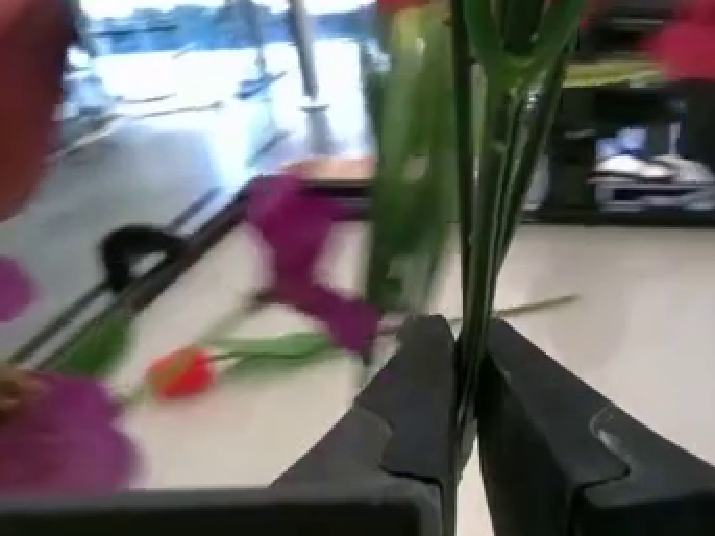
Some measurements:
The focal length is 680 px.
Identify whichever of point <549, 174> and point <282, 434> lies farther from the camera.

Point <549, 174>.

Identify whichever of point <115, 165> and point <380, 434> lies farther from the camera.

Point <115, 165>.

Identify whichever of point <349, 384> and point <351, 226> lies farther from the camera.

Point <351, 226>.

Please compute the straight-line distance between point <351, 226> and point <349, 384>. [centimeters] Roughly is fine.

28cm.

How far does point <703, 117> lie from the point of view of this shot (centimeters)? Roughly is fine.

23cm.

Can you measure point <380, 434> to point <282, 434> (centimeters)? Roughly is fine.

41cm.

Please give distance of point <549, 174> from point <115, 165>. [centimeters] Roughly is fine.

382cm.

